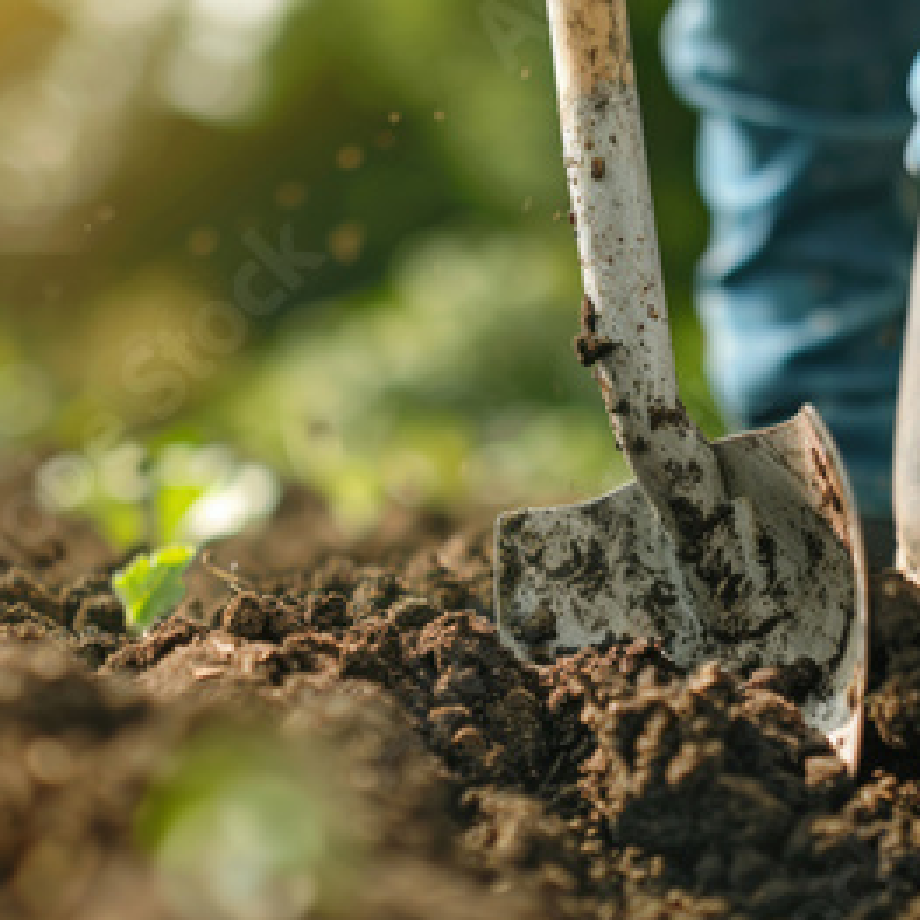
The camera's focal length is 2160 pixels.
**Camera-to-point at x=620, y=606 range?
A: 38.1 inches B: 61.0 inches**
A

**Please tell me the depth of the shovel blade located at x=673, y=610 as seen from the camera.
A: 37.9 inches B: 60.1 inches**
A

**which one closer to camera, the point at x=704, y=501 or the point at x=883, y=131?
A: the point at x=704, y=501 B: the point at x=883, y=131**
A

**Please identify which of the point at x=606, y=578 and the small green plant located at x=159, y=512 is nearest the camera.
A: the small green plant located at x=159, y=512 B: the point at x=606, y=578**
B

